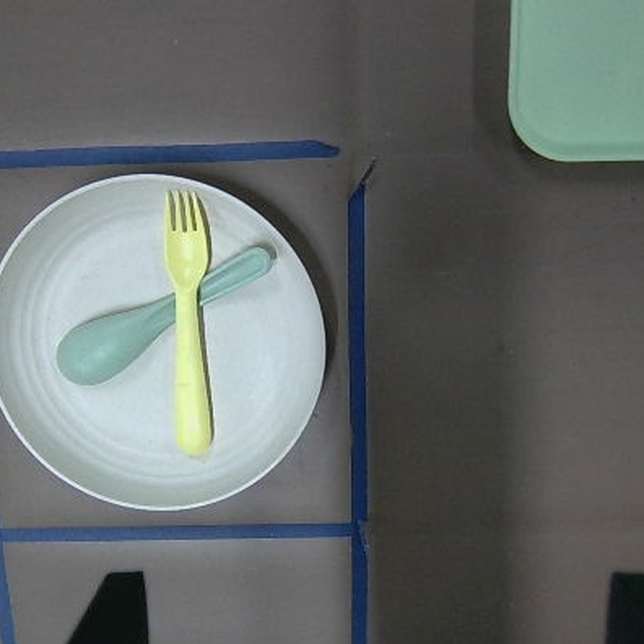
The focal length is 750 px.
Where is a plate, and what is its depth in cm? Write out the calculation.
Position in the image: (87, 261)
Edges: (32, 220), (275, 463)
Size in pixels = √((275 − 32)² + (463 − 220)²) = 344 px
Real size ≈ 20.2 cm
Distance from the camera = focal length × real size / size in pixels = 750 × 20.2 / 344 = 44.0 cm
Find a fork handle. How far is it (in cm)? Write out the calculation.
Position in the image: (191, 379)
Edges: (193, 288), (193, 454)
Size in pixels = 454 − 288 = 166 px
Real size ≈ 10.5 cm
Distance from the camera = focal length × real size / size in pixels = 750 × 10.5 / 166 = 47.4 cm
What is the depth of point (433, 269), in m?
0.452
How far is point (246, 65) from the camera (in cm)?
43.1
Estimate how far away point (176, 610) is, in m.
0.503
